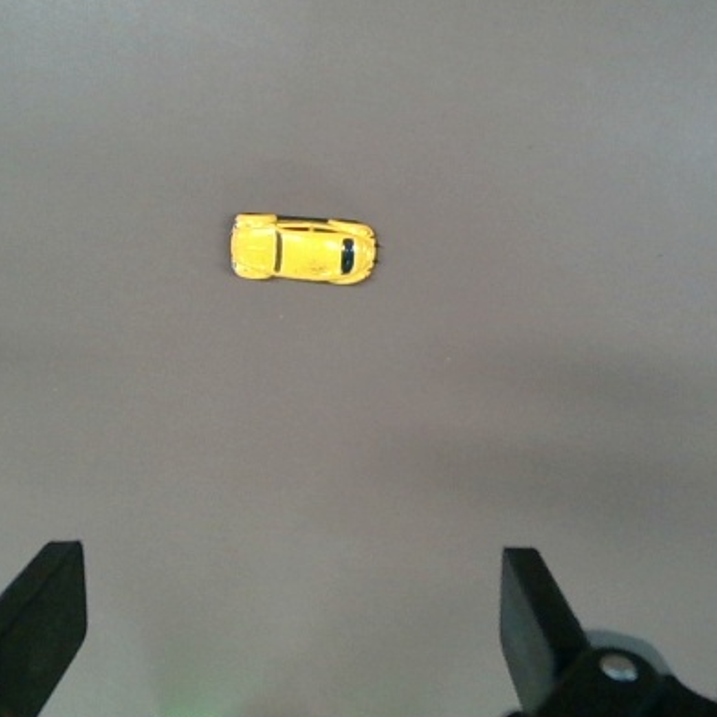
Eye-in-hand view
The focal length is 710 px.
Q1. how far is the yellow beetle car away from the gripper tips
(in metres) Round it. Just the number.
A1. 0.35

